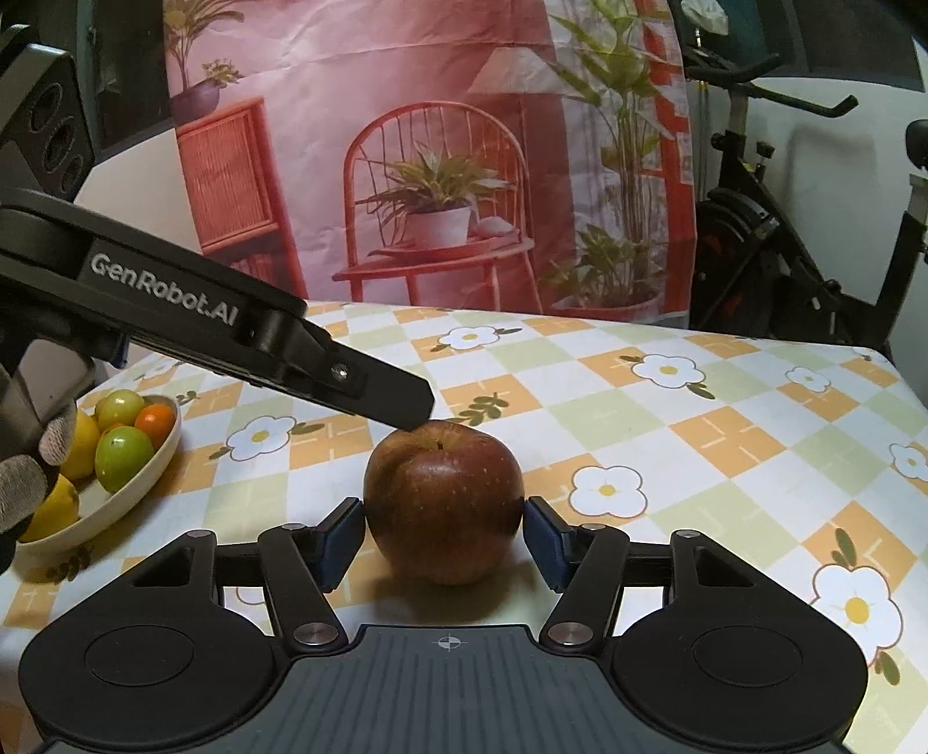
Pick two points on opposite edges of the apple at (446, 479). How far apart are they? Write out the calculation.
Physical size ≈ 5.2 cm
Edges: (427, 581), (457, 423)
Size in the image = √((457 - 427)² + (581 - 423)²) = 161 px
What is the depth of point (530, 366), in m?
0.327
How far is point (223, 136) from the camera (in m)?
0.685
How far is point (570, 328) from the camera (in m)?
0.385
